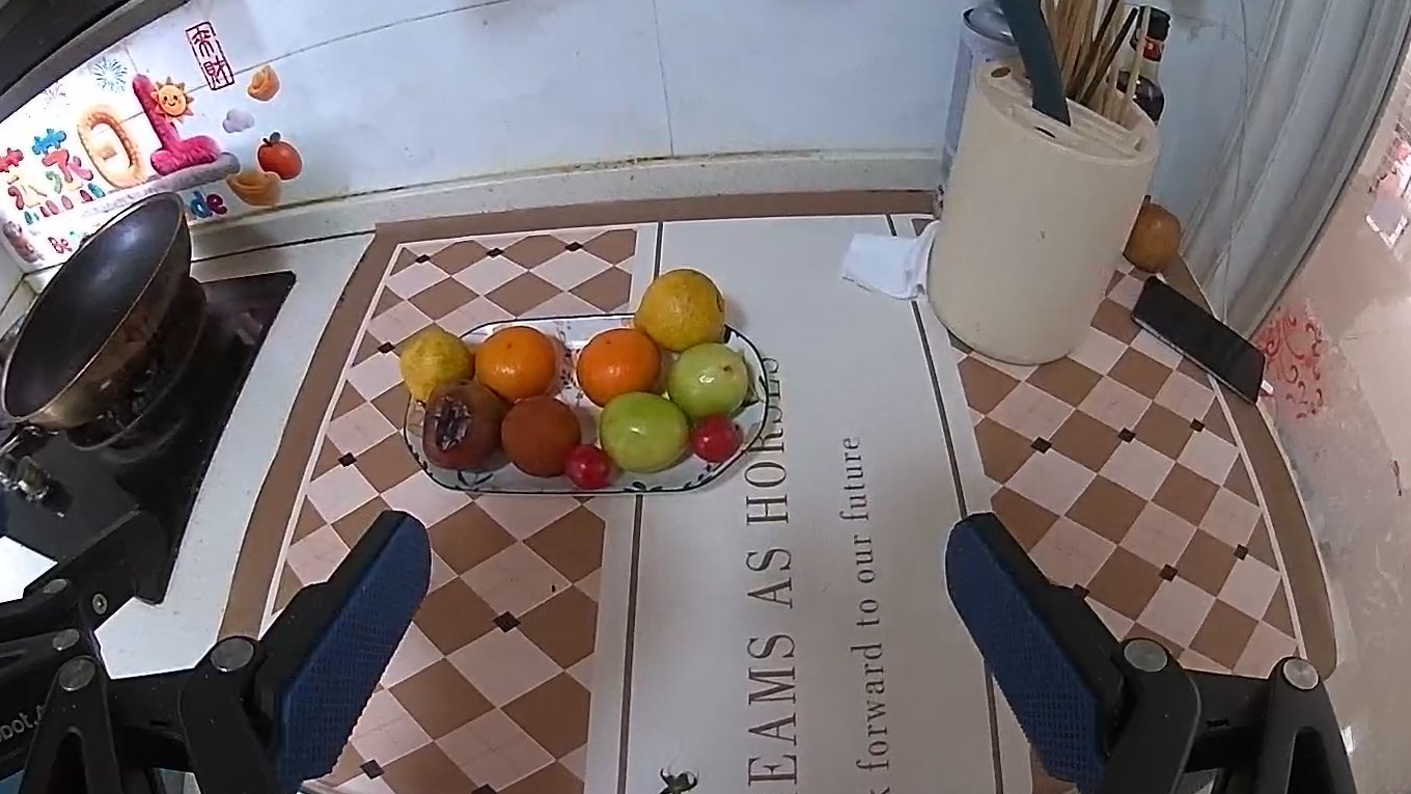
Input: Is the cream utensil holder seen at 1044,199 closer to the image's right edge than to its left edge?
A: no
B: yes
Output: B
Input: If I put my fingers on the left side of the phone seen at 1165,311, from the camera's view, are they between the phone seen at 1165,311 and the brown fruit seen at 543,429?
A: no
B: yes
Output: B
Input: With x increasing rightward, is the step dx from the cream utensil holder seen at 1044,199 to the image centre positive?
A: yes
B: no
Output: B
